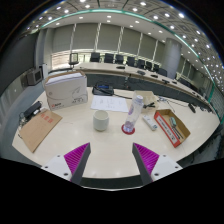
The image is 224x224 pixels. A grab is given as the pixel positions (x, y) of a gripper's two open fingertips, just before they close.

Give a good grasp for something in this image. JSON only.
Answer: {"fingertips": [[130, 103], [143, 101]]}

